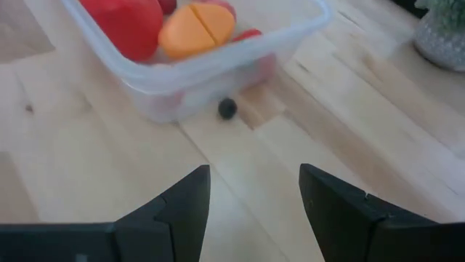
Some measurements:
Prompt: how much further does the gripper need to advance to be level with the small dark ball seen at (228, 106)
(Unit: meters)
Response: 0.086 m

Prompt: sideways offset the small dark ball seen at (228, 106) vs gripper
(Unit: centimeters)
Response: left by 1.5 cm

